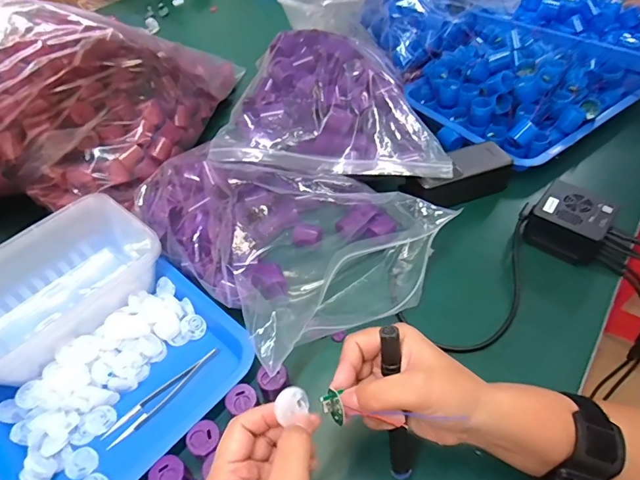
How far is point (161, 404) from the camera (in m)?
0.42
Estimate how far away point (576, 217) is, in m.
0.49
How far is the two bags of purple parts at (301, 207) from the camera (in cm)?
53.0
